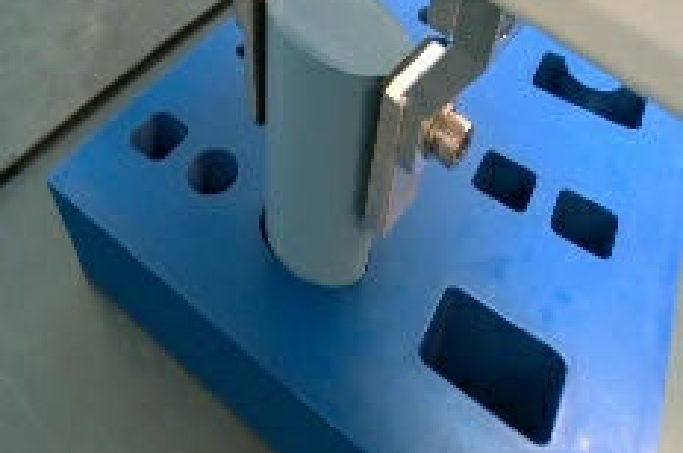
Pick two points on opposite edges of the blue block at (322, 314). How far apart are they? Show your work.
True size: about 21.4 cm
Endpoints: (127, 309), (668, 325)
Apparent size = sqrt((668 - 127)^2 + (325 - 309)^2) = 541 px
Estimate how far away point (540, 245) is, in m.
0.177
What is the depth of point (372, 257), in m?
0.174
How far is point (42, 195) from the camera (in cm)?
26.3
